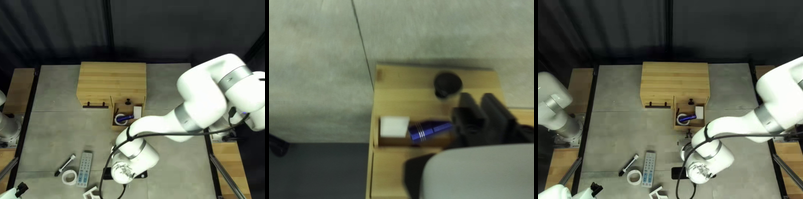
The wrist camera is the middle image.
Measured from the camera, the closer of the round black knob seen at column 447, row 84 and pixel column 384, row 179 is the round black knob seen at column 447, row 84.
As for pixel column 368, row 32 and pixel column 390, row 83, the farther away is pixel column 390, row 83.
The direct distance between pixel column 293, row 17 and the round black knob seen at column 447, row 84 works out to 0.168 m.
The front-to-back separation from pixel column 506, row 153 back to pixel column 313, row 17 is 0.101 m.
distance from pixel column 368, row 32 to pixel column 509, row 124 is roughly 0.149 m
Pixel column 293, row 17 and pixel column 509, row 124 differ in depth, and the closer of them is pixel column 509, row 124.
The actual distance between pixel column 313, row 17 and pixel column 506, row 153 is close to 0.185 m.
